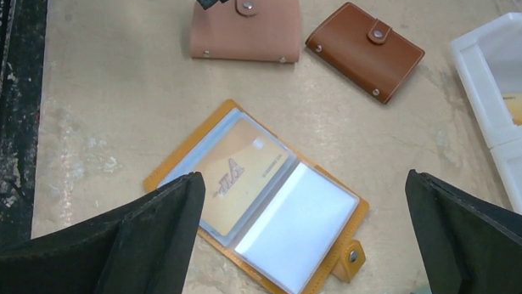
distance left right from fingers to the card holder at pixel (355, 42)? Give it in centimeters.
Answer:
5.2 cm right
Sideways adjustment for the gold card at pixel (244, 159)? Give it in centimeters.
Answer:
5.1 cm left
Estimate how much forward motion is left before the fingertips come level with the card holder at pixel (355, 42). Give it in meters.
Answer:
0.240 m
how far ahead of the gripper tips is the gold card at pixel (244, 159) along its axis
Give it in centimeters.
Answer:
11.3 cm
